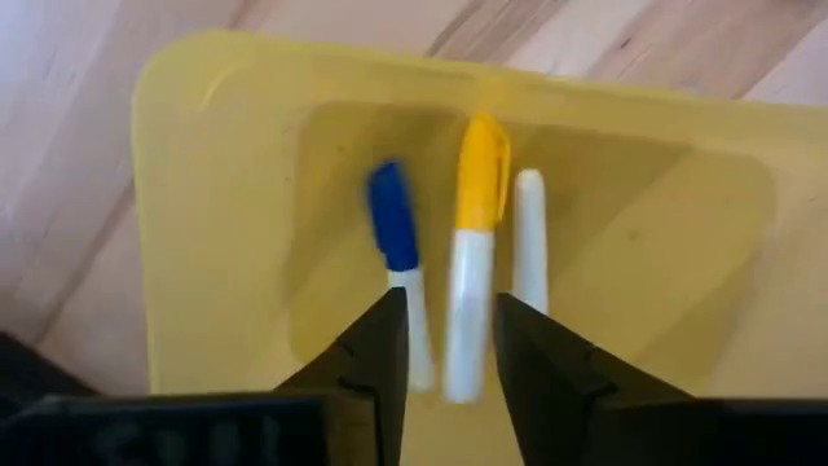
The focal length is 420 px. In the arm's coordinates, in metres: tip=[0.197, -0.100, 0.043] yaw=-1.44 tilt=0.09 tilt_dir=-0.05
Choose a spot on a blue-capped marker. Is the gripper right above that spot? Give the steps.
Blue-capped marker: pixel (390, 225)
Spot straight below the gripper: (455, 304)
Gap right in the image ≈ -0.019 m
Gap up in the image ≈ 0.015 m
Image right, in the arm's axes = (cos(yaw), sin(yaw)) = (cos(-1.44), sin(-1.44)) = (0.130, -0.991)
Image up, in the arm's axes = (-sin(yaw), cos(yaw)) = (0.991, 0.130)
Move = gap right × image right + gap up × image up = -0.019 × (0.130, -0.991) + 0.015 × (0.991, 0.130) = (0.012, 0.021) m
Target = tip + move = (0.197, -0.100) + (0.012, 0.021) = (0.209, -0.079) m
Length of the move = √(0.012² + 0.021²) = 0.024 m
Lined up (within 0.02 m)? 0.024 ≥ 0.02, so no
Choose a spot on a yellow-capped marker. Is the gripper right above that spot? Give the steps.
Yellow-capped marker: pixel (478, 194)
Spot straight below the gripper: (455, 304)
Gap right in the image ≈ 0.007 m
Gap up in the image ≈ 0.027 m
Image right, in the arm's axes = (cos(yaw), sin(yaw)) = (cos(-1.44), sin(-1.44)) = (0.130, -0.991)
Image up, in the arm's axes = (-sin(yaw), cos(yaw)) = (0.991, 0.130)
Move = gap right × image right + gap up × image up = 0.007 × (0.130, -0.991) + 0.027 × (0.991, 0.130) = (0.028, -0.003) m
Target = tip + move = (0.197, -0.100) + (0.028, -0.003) = (0.225, -0.103) m
Length of the move = √(0.028² + (-0.003)²) = 0.028 m
Lined up (within 0.02 m)? 0.028 ≥ 0.02, so no
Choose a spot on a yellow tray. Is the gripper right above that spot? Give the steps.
Yellow tray: pixel (208, 194)
Spot straight below the gripper: (455, 304)
Gap right in the image ≈ -0.086 m
Gap up in the image ≈ 0.022 m
Image right, in the arm's axes = (cos(yaw), sin(yaw)) = (cos(-1.44), sin(-1.44)) = (0.130, -0.991)
Image up, in the arm's axes = (-sin(yaw), cos(yaw)) = (0.991, 0.130)
Move = gap right × image right + gap up × image up = -0.086 × (0.130, -0.991) + 0.022 × (0.991, 0.130) = (0.011, 0.088) m
Target = tip + move = (0.197, -0.100) + (0.011, 0.088) = (0.208, -0.012) m
Length of the move = √(0.011² + 0.088²) = 0.089 m
Lined up (within 0.02 m)? 0.089 ≥ 0.02, so no
